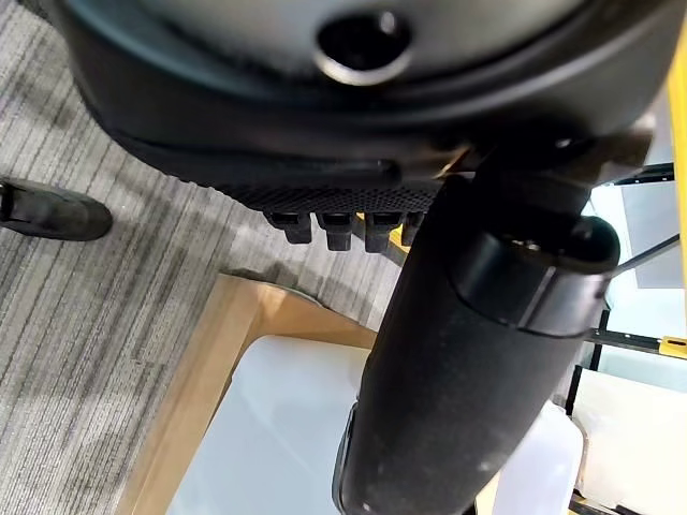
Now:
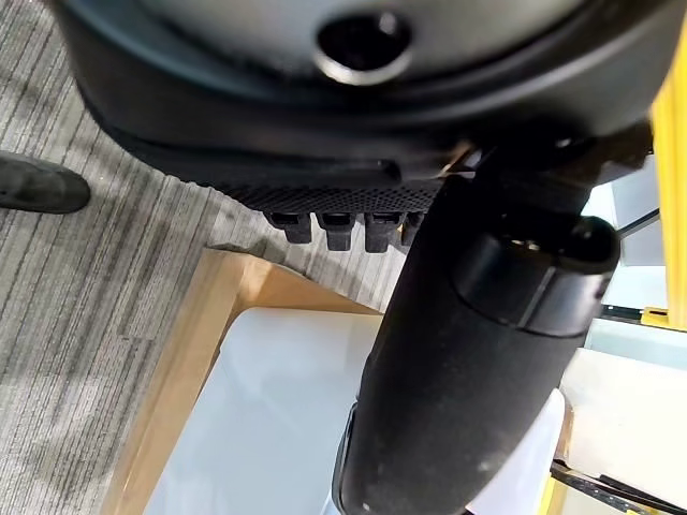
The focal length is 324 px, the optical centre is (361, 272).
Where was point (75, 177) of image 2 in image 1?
[99, 206]
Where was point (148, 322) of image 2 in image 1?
[161, 346]
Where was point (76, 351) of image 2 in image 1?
[90, 375]
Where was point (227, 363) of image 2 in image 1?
[238, 389]
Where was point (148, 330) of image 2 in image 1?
[161, 355]
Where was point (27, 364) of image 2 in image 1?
[41, 388]
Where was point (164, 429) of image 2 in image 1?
[173, 457]
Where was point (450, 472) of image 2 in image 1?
on the gripper
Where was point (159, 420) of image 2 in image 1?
[168, 447]
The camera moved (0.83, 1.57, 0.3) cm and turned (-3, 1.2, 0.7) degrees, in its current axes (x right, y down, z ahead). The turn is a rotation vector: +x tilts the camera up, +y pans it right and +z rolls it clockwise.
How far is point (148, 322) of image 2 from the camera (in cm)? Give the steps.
Match in image 1: (161, 346)
Lens distortion: small
Corrected for the turn = (161, 346) rotated by (3, -1.2, -0.7) degrees = (155, 332)
Shift in y = 332 - 322 = 10 px
Pixels from centre = 332 - 272 = 60 px
Depth = (focal length · move down - pixels from centre · move ahead) / shift = (324 · 1.57 - 60 · 0.3) / 10 = (508.68 - 18) / 10 = 490.68 / 10 = 49.1 cm
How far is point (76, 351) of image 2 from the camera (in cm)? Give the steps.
Match in image 1: (90, 375)
Lens distortion: small
Corrected for the turn = (90, 375) rotated by (3, -1.2, -0.7) degrees = (84, 362)
Shift in y = 362 - 351 = 11 px
Pixels from centre = 362 - 272 = 90 px
Depth = (focal length · move down - pixels from centre · move ahead) / shift = (324 · 1.57 - 90 · 0.3) / 11 = (508.68 - 27) / 11 = 481.68 / 11 = 43.8 cm
